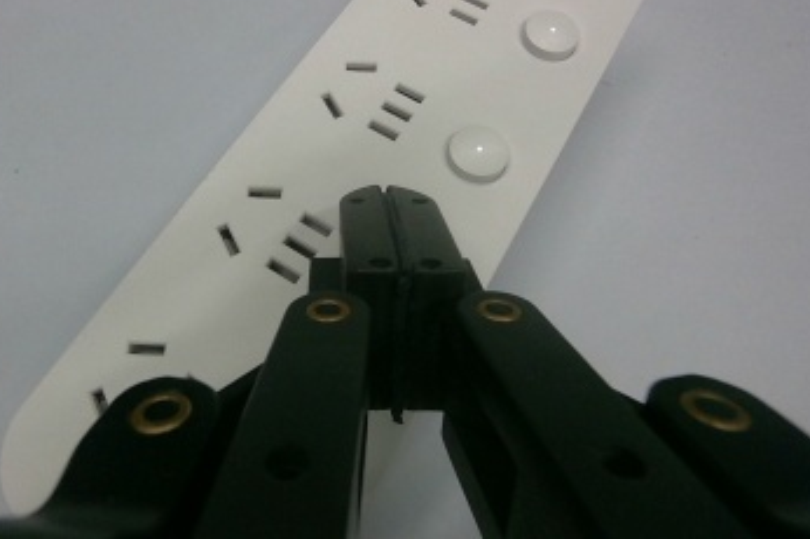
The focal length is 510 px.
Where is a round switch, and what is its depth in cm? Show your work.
Position in the image: (478, 153)
Edges: (448, 154), (509, 154)
Size in the image = 509 - 448 = 61 px
Actual size ≈ 1.5 cm
Depth = focal length * actual size / size in the image = 510 * 1.5 / 61 = 12.5 cm
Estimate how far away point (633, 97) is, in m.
0.168
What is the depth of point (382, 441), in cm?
9.3
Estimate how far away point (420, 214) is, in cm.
9.7
